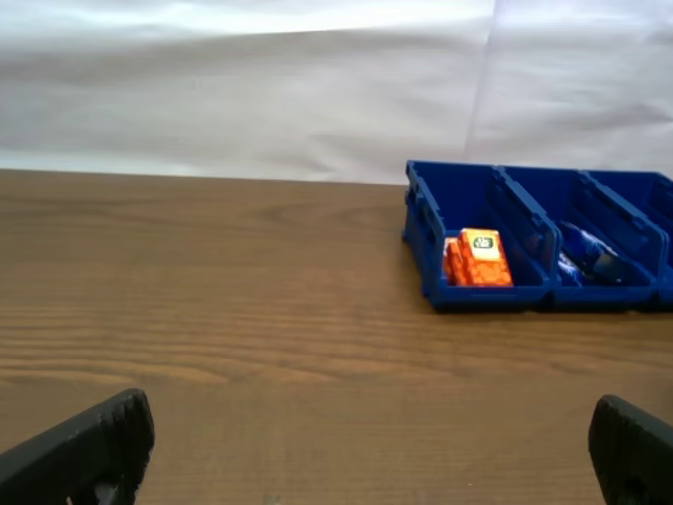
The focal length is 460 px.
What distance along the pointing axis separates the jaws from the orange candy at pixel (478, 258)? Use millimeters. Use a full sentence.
Moving straight along its axis, the tool tip reaches the level of the orange candy at pixel (478, 258) after 288 millimetres.
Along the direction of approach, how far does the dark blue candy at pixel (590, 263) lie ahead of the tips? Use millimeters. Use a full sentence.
In the gripper's forward direction, the gap from the tips to the dark blue candy at pixel (590, 263) measures 313 millimetres.
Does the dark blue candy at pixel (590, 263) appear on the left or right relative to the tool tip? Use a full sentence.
In this image, the dark blue candy at pixel (590, 263) sits on the gripper's right.
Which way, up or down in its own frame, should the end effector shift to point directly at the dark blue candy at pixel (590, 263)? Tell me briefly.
Go down.
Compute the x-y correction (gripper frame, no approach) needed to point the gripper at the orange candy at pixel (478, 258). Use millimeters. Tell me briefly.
Go 83 millimetres to the right and 107 millimetres down.
